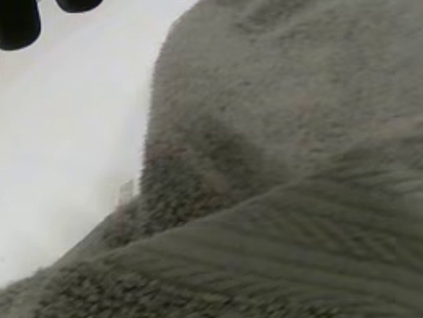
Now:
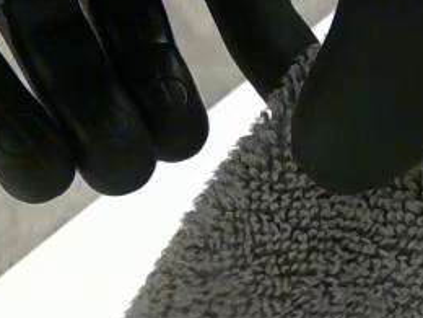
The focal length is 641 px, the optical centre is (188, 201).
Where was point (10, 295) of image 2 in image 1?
out of view
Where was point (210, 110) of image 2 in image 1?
out of view
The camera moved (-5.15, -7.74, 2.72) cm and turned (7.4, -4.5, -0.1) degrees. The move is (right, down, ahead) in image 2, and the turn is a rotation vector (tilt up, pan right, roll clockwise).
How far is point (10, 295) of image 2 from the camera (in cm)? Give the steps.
In image 1: out of view, so can't triangulate
Depth by eye ≈ 55.3 cm
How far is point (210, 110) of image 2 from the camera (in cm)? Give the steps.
In image 1: out of view, so can't triangulate
Depth by eye ≈ 66.2 cm
